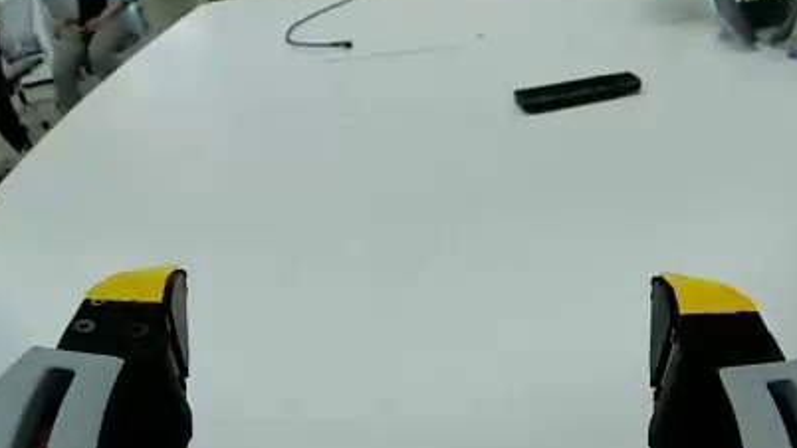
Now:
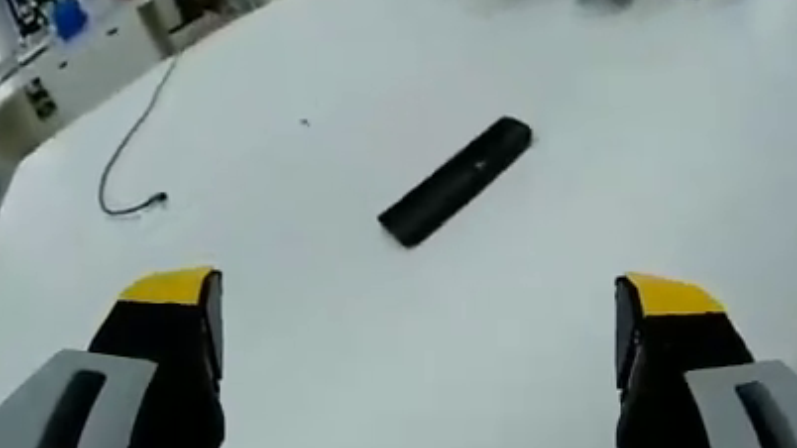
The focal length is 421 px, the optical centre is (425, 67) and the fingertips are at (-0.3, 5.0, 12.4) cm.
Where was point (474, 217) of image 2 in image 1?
[581, 115]
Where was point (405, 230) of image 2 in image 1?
[531, 102]
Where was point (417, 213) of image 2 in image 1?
[543, 97]
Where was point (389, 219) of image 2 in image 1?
[521, 94]
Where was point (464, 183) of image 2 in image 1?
[583, 94]
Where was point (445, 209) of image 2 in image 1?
[563, 102]
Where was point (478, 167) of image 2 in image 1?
[598, 89]
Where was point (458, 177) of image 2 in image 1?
[580, 90]
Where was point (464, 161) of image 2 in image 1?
[589, 83]
